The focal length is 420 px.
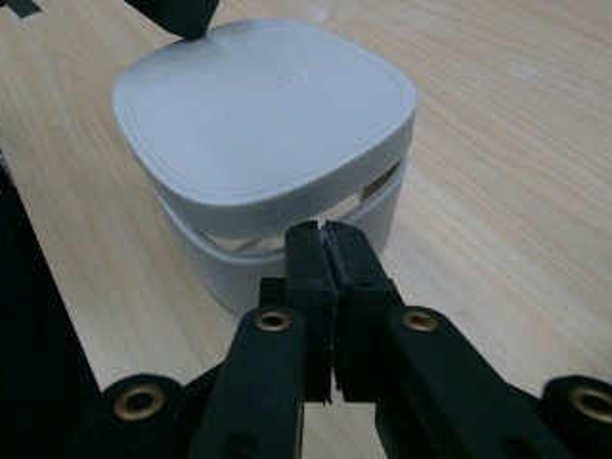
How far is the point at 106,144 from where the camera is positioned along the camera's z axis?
0.898ft

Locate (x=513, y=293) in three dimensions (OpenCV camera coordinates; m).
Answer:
(0.102, 0.032, 0.210)

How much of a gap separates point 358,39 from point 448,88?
3.46 inches

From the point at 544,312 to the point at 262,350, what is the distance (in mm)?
188

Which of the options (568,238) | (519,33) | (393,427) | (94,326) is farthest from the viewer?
(519,33)

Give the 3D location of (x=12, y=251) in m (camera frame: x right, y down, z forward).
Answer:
(-0.234, 0.018, 0.316)

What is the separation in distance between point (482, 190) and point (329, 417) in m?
0.155

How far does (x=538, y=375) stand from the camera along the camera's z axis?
0.617 feet

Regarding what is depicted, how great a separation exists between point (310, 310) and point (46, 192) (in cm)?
24.3

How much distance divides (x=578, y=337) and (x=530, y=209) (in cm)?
7.4

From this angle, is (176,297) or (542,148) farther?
(542,148)

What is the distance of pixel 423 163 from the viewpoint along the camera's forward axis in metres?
0.259

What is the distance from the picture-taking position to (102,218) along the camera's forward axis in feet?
0.783

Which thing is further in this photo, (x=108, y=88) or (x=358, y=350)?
(x=108, y=88)

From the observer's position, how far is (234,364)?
0.058 m

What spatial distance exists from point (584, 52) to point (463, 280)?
23.3 centimetres

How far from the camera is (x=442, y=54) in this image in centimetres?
32.4

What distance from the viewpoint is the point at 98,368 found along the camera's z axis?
0.190 metres

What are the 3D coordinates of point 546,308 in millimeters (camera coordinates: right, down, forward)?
(115, 38, 206)

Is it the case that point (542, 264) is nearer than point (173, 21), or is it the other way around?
point (173, 21)

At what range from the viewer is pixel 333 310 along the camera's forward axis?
7.6cm

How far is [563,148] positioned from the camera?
26.6 cm

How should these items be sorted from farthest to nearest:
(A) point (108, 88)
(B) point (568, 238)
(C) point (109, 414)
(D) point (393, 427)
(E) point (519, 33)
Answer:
(E) point (519, 33) → (A) point (108, 88) → (B) point (568, 238) → (D) point (393, 427) → (C) point (109, 414)
